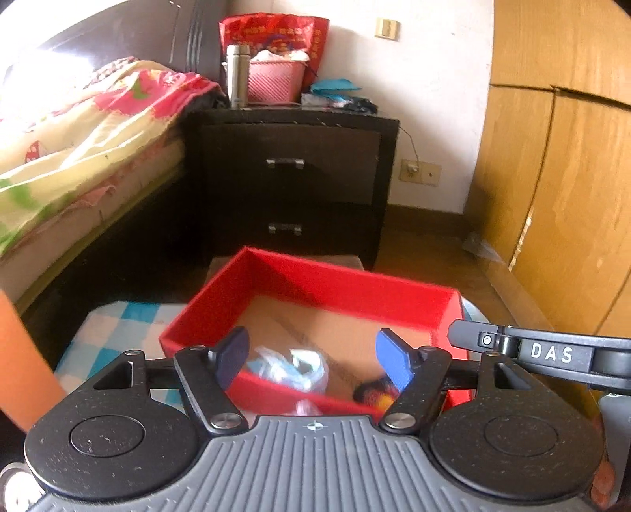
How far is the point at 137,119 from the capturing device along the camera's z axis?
48.6cm

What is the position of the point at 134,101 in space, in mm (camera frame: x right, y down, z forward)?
(-461, -422, 562)

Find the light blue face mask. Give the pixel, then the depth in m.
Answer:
(292,368), 0.266 m

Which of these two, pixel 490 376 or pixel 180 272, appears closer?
pixel 490 376

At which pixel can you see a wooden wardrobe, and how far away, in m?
(560, 177), 0.539 m

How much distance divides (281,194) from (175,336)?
543 mm

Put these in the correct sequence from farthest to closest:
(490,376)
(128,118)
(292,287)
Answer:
(128,118)
(292,287)
(490,376)

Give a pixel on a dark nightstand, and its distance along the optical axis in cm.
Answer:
[292, 173], 70.2 cm

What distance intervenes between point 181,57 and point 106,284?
31.69 inches

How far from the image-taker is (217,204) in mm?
759

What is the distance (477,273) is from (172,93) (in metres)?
1.116

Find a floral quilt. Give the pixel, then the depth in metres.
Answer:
(79, 134), 0.447 metres

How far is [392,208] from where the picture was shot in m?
1.146

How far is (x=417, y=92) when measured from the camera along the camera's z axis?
90.2 centimetres

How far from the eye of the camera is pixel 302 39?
0.769 m

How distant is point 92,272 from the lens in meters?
0.385

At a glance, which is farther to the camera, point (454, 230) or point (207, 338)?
point (454, 230)

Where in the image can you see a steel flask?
(238, 75)

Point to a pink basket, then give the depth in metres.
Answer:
[276, 81], 0.728 metres

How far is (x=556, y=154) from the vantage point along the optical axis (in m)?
0.543

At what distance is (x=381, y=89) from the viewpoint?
0.911m

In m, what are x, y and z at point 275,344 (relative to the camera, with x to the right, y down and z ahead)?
(-0.046, 0.090, 0.330)

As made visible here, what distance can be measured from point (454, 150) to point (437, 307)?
92.8cm
